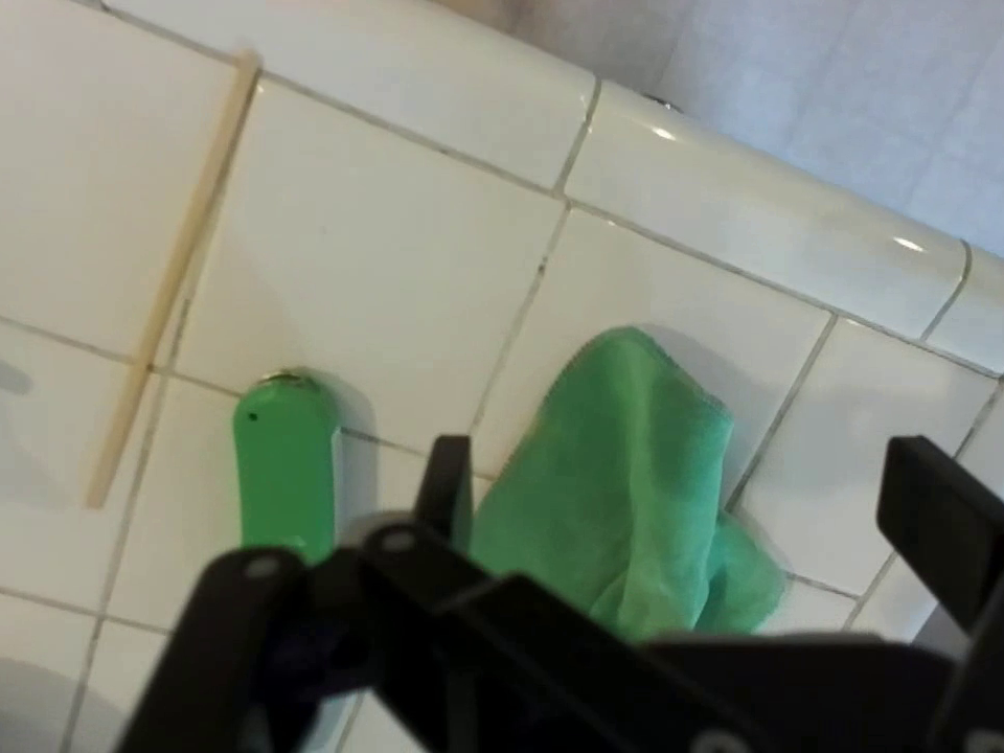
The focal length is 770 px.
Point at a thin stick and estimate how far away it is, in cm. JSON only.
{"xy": [247, 61], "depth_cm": 24.8}
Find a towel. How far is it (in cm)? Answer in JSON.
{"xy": [600, 519], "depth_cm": 31.1}
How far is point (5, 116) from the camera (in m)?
0.248
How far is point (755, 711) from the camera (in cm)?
8.2
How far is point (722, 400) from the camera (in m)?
0.300
